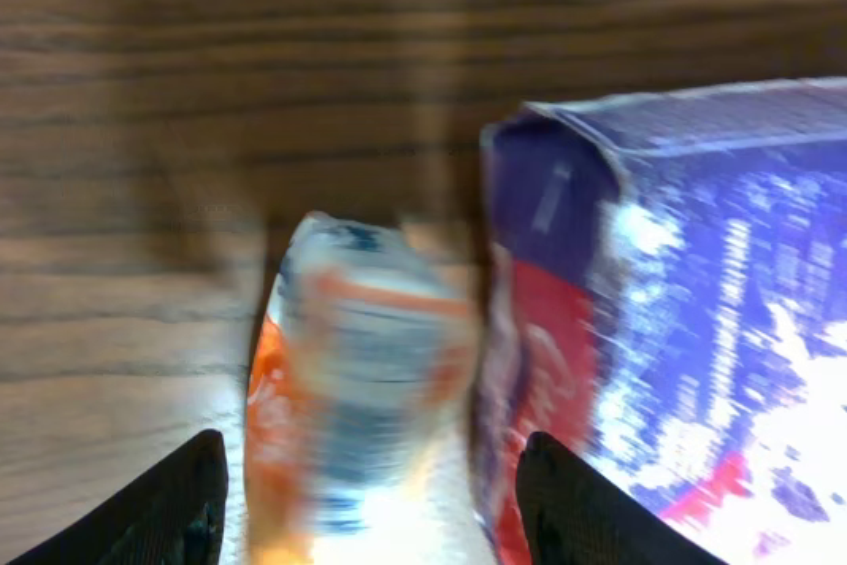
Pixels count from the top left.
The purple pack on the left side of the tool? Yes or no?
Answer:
no
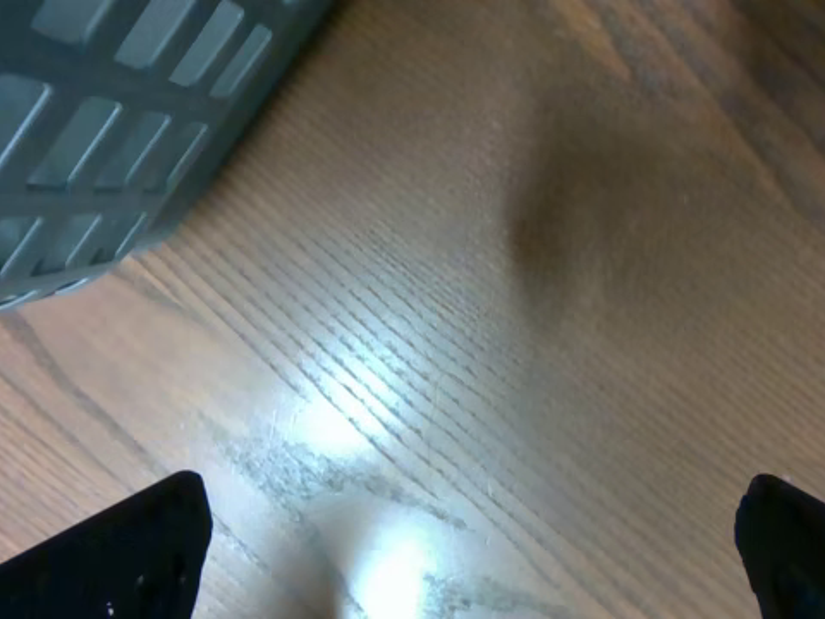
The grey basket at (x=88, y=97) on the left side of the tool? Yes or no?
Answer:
yes
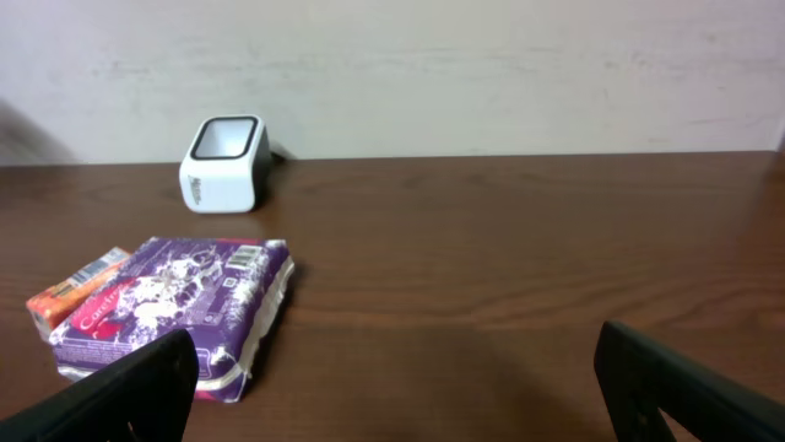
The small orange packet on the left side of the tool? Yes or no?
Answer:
yes
